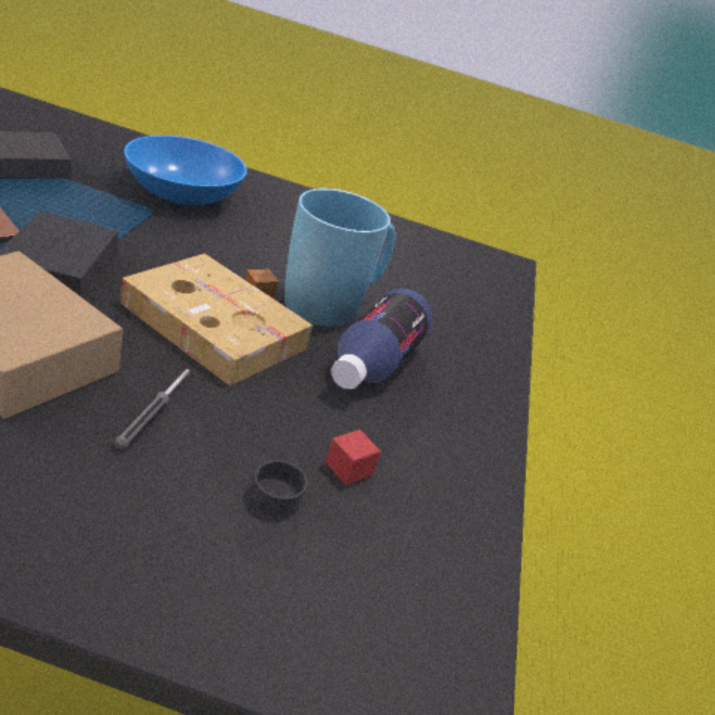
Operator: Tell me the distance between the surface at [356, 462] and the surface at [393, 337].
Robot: 6.3 inches
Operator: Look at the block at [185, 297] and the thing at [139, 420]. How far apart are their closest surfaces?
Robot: 0.9 inches
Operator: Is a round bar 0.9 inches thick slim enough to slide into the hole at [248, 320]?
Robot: yes
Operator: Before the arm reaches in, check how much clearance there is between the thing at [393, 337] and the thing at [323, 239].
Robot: 0.8 inches
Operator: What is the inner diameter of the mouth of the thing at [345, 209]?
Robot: 3.7 inches
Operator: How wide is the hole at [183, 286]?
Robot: 1.0 inches
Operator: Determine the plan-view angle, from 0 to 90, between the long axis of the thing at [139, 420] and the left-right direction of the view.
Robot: 73 deg
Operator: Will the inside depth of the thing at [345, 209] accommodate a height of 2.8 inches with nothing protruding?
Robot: yes
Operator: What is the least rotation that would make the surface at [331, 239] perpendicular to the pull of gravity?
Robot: 90 deg
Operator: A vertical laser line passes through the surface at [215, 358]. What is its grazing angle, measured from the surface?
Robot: 1 deg
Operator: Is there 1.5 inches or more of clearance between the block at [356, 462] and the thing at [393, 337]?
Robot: yes
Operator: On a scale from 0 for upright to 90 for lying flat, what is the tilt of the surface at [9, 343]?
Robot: 90 deg
